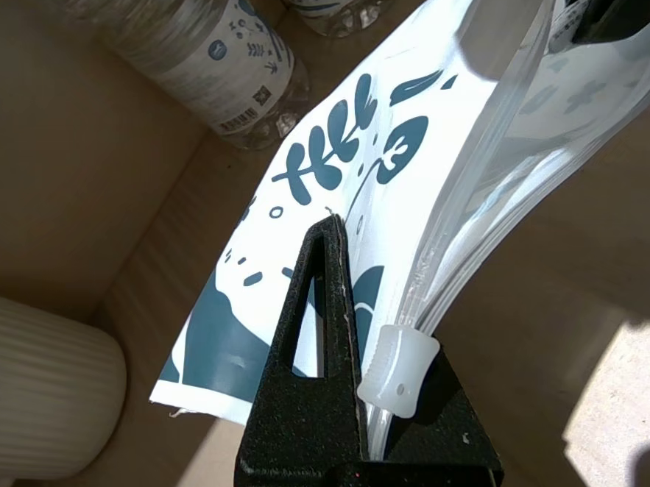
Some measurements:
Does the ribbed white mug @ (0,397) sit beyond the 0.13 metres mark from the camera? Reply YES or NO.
YES
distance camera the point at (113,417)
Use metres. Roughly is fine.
0.27 metres
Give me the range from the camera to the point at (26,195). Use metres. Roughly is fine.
0.28 metres
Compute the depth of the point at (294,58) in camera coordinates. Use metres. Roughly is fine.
0.29 metres
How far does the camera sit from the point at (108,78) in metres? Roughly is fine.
0.28 metres
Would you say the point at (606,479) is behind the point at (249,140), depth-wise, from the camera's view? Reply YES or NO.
NO
